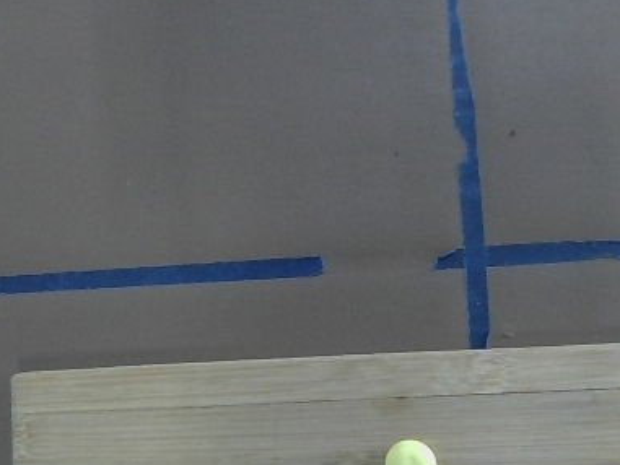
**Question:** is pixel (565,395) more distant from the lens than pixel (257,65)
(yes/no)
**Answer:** no

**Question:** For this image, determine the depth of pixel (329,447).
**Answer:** ~342 millimeters

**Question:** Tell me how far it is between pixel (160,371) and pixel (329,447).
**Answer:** ~89 millimeters

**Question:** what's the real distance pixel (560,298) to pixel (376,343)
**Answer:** ~87 millimeters

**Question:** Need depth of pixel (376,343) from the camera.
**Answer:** ~359 millimeters

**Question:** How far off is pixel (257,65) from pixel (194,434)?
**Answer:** ~185 millimeters

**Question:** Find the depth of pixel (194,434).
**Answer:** ~354 millimeters

